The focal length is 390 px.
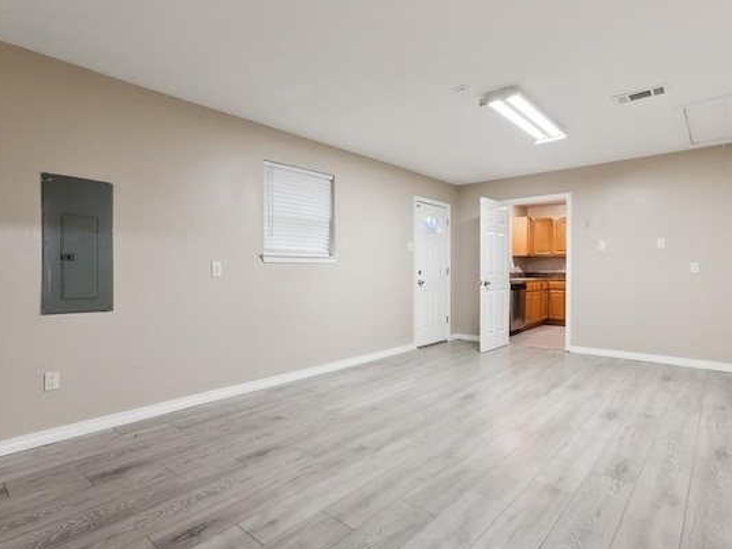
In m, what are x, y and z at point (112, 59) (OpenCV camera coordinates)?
(-1.74, -1.47, 2.67)

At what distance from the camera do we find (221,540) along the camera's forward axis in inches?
65.7

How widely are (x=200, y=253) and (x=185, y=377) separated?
106 cm

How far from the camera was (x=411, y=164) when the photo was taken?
5358 mm

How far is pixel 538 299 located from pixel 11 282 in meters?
7.99

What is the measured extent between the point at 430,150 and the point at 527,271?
17.2ft

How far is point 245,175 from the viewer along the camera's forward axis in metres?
3.70

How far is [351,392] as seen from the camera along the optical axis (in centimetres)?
371

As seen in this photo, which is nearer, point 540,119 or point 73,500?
point 73,500

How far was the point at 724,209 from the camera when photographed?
14.6 feet

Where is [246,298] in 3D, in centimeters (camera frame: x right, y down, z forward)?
(-113, 23, 369)

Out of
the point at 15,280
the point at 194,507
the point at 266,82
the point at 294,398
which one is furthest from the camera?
the point at 294,398

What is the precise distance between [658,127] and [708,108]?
0.49 meters

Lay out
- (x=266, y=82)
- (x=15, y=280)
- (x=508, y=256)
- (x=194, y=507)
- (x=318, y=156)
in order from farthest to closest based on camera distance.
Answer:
(x=508, y=256) > (x=318, y=156) > (x=266, y=82) > (x=15, y=280) > (x=194, y=507)

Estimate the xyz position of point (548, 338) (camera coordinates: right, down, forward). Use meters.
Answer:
(3.13, 1.09, 6.73)

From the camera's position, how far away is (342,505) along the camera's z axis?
192cm

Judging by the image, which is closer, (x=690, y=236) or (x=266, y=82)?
(x=266, y=82)

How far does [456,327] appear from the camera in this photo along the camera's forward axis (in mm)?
6562

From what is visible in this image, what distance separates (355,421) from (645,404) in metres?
2.50

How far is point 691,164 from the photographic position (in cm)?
466

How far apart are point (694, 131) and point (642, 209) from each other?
1.17 m

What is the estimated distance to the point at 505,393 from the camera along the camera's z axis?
3.65 metres

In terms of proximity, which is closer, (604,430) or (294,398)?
(604,430)
